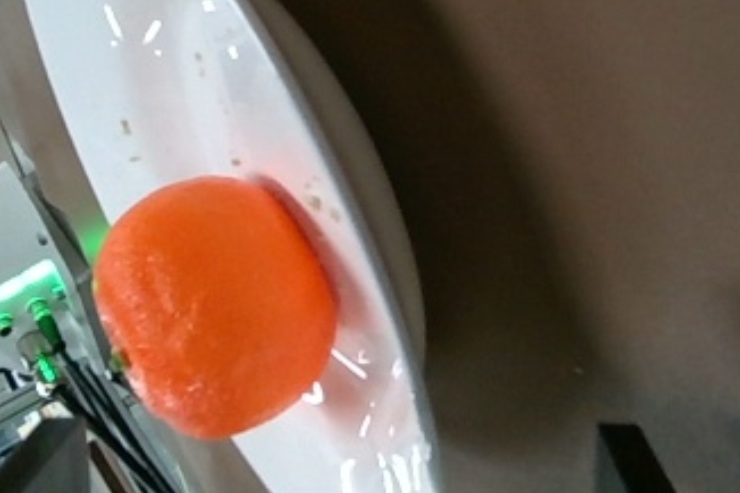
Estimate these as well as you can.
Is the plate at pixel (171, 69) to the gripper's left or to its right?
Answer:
left
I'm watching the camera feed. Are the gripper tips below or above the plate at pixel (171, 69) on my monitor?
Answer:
Below.
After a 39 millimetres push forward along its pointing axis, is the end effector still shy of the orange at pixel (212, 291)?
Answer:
Yep.
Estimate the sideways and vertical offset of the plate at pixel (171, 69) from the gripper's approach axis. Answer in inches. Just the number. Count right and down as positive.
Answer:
-2.5, -2.5
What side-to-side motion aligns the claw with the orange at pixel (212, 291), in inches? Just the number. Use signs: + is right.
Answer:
-1.5
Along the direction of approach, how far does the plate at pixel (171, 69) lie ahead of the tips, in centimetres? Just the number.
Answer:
12.8
